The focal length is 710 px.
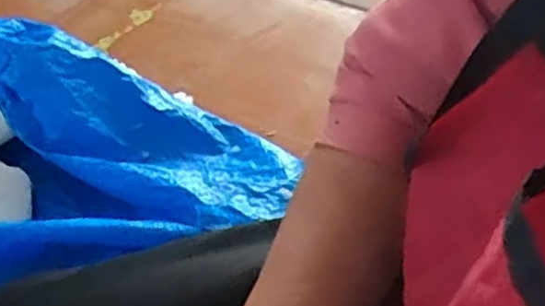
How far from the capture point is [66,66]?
41.35 inches

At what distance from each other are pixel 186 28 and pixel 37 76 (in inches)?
15.15

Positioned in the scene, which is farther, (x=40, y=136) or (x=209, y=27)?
(x=209, y=27)

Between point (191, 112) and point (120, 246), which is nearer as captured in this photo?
point (120, 246)

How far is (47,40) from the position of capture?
1057 mm

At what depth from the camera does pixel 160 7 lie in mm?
1395

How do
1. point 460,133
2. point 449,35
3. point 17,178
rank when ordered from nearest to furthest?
point 460,133 < point 449,35 < point 17,178

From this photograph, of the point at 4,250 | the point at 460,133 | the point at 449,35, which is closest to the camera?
the point at 460,133

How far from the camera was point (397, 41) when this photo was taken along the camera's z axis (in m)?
0.375

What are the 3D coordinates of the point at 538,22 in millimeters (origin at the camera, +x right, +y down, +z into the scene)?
(89, -44, 240)

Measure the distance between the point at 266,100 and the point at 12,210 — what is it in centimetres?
44.2

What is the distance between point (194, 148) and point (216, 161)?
0.143 ft

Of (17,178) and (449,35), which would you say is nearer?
(449,35)

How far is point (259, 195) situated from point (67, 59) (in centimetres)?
35.7

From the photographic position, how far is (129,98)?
1.084 metres

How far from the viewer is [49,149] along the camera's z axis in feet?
3.378

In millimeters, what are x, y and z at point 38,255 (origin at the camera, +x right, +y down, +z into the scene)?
(-299, 131, 902)

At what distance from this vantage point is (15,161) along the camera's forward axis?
1.044 m

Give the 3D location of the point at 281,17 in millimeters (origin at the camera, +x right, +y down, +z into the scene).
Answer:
(16, -256, 1350)

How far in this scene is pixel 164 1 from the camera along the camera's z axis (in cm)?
141.3

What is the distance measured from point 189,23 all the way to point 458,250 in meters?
1.142

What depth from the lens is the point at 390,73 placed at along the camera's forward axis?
14.67 inches

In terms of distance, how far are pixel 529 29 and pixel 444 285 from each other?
0.337 ft
